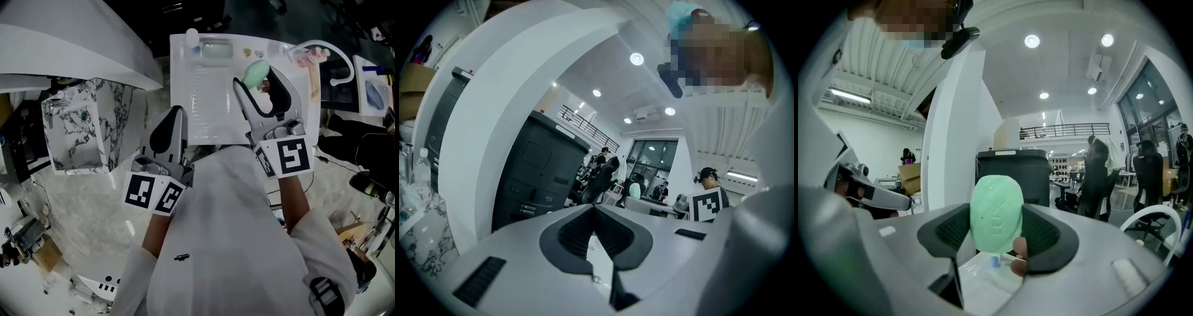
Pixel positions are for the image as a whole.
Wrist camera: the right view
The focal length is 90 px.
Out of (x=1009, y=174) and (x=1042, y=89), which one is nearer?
(x=1009, y=174)

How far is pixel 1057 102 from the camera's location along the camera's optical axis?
4520 millimetres

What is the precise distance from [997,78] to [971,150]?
17.004 feet

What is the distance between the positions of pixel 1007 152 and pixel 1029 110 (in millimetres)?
6573

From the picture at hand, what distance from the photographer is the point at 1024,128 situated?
599.5 cm

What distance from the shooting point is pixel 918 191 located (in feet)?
3.95

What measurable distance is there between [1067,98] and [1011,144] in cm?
555.1

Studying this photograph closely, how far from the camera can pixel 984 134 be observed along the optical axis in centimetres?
208.6

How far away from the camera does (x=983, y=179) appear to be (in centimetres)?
9.6

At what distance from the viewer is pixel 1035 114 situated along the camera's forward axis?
18.459ft

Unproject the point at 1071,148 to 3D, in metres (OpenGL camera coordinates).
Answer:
(4.361, 0.559, -4.531)

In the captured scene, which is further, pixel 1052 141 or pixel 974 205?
pixel 1052 141

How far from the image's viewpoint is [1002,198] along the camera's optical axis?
0.276 feet

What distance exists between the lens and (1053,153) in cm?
507.2

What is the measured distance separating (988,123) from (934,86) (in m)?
1.45

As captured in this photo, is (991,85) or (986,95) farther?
(991,85)

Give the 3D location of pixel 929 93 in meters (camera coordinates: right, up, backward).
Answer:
(-1.450, 1.435, -1.548)

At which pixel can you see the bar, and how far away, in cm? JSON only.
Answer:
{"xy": [995, 213], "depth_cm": 7.9}
